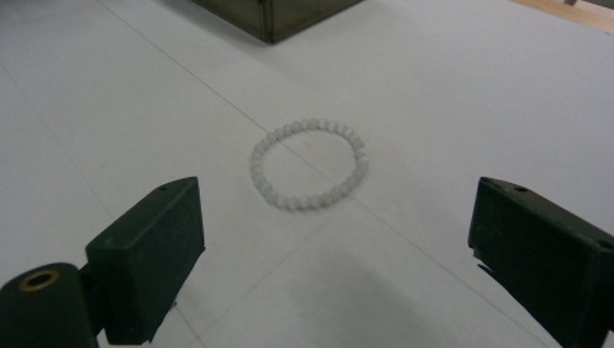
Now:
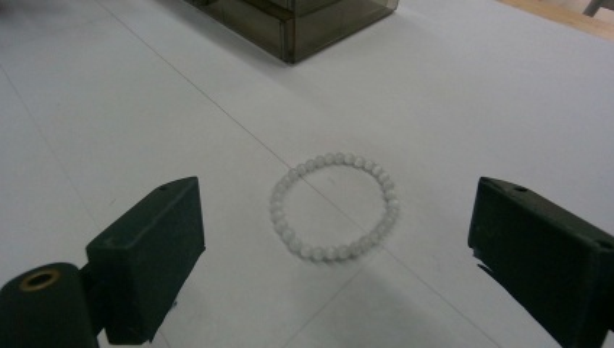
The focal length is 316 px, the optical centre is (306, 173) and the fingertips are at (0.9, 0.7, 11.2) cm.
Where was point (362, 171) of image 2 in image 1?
[335, 135]
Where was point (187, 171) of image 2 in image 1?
[174, 139]
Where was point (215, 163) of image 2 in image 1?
[198, 131]
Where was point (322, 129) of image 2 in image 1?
[298, 100]
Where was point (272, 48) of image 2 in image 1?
[253, 29]
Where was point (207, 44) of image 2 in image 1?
[192, 27]
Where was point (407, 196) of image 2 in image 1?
[376, 155]
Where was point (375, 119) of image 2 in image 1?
[349, 90]
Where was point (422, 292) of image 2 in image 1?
[386, 233]
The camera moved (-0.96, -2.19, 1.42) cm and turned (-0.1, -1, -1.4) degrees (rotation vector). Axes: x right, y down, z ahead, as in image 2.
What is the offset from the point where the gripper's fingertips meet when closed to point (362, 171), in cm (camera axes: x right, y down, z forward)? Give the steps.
In image 1: (335, 135)
Lens distortion: small
Without the rotation = (335, 135) rotated by (0.1, 1, 1.4) degrees = (342, 135)
Shift in y = 135 - 171 = -36 px
Pixels from centre = 135 - 173 = -38 px
Depth = (focal length × move down - pixels from centre × move ahead) / shift = (316 × (-2.19) - (-38) × 1.42) / (-36) = (-692.04 - (-53.96)) / (-36) = -638.08 / (-36) = 17.7 cm
Right of the camera = (x - centre x) × depth / focal length = (362 - 306) × 17.7 / 316 = 3.1 cm
Down from the camera = (y - centre y) × depth / focal length = (171 - 173) × 17.7 / 316 = -0.1 cm
From the fingertips = (right, down, depth) - fingertips = (3.1, -0.1, 17.7) - (0.9, 0.7, 11.2) = (2.2, -0.8, 6.5) cm
Between the fingers? no
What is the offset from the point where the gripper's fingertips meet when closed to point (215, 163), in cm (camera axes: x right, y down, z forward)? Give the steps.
In image 1: (198, 131)
Lens distortion: small
Without the rotation = (198, 131) rotated by (0.1, 1, 1.4) degrees = (205, 128)
Shift in y = 128 - 163 = -35 px
Pixels from centre = 128 - 173 = -45 px
Depth = (focal length × move down - pixels from centre × move ahead) / shift = (316 × (-2.19) - (-45) × 1.42) / (-35) = (-692.04 - (-63.9)) / (-35) = -628.14 / (-35) = 17.9 cm
Right of the camera = (x - centre x) × depth / focal length = (215 - 306) × 17.9 / 316 = -5.2 cm
Down from the camera = (y - centre y) × depth / focal length = (163 - 173) × 17.9 / 316 = -0.6 cm
From the fingertips = (right, down, depth) - fingertips = (-5.2, -0.6, 17.9) - (0.9, 0.7, 11.2) = (-6.1, -1.3, 6.7) cm
Between the fingers? no
